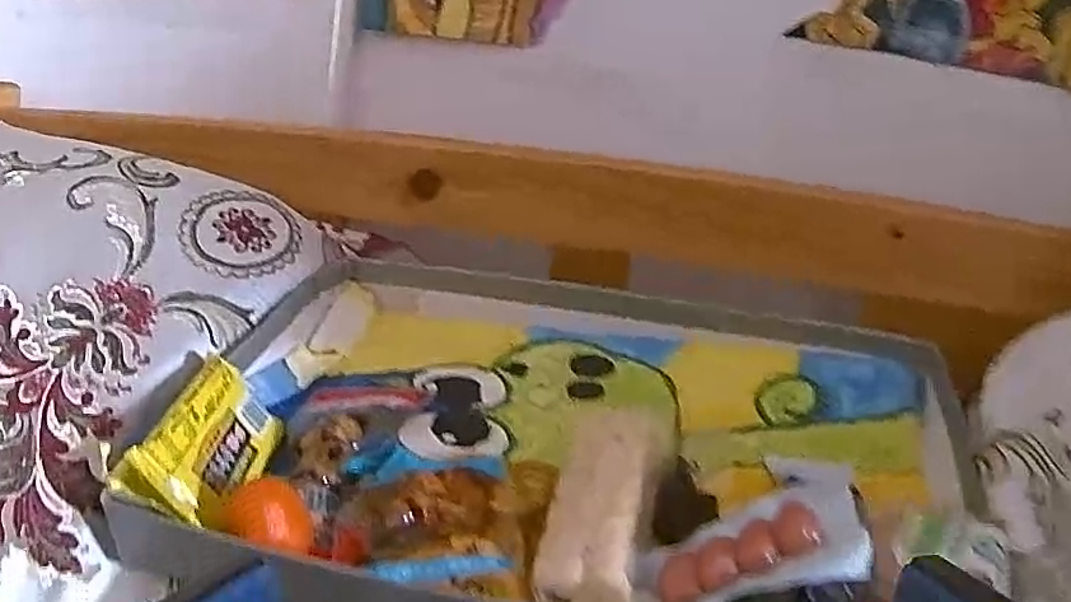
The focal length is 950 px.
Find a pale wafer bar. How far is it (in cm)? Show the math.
Pixel: (597, 509)
Edge pixels: (552, 499), (650, 522)
Size in pixels = √((650 − 552)² + (522 − 499)²) = 101 px
Real size ≈ 4.0 cm
Depth = focal length × real size ÷ size in pixels = 950 × 4.0 ÷ 101 = 37.6 cm
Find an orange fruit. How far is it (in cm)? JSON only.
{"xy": [272, 516], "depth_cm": 34.2}
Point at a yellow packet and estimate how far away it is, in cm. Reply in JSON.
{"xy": [196, 452], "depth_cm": 37.1}
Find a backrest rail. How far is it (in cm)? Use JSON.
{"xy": [578, 197], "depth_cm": 55.9}
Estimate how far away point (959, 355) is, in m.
0.534
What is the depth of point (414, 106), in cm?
63.1
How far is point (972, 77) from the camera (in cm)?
56.0
